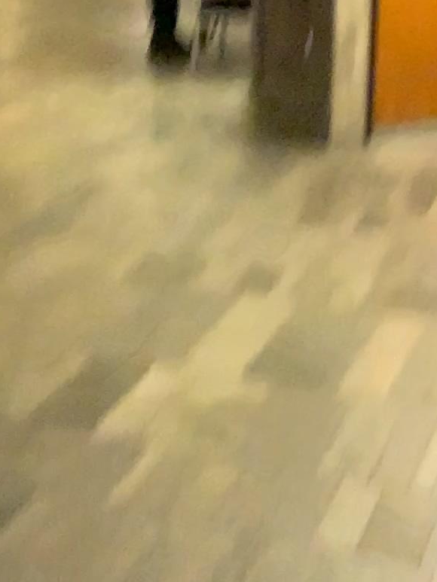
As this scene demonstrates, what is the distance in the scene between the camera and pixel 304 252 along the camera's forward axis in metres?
4.88

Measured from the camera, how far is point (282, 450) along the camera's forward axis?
337 cm

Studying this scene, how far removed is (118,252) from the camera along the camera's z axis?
16.3 feet

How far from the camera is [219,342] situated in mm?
4066

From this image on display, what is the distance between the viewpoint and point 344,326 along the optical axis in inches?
165

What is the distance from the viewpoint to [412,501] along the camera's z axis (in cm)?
310

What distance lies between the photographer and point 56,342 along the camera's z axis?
411cm

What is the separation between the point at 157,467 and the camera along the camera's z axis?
130 inches
